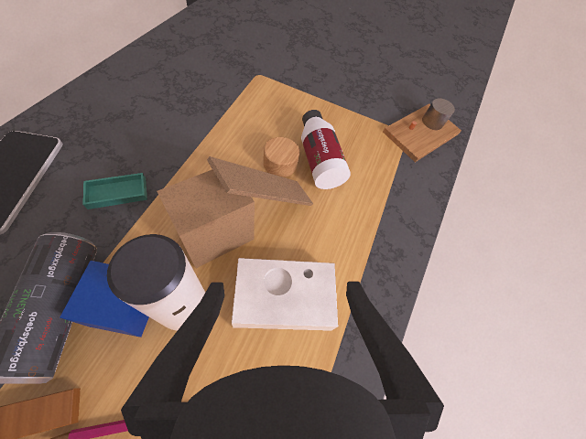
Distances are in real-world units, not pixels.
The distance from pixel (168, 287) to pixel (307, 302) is 15.5 centimetres.
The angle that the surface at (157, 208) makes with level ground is 0°.
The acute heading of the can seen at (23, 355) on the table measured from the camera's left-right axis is 89°.
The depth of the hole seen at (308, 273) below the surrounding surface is 1.3 centimetres.
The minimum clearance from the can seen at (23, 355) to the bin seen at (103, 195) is 5.4 centimetres.
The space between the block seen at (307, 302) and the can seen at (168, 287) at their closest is 3.0 centimetres.
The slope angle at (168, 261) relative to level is 0°.
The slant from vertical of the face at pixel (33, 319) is 66°.
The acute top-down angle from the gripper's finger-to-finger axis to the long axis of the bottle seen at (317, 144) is 78°.
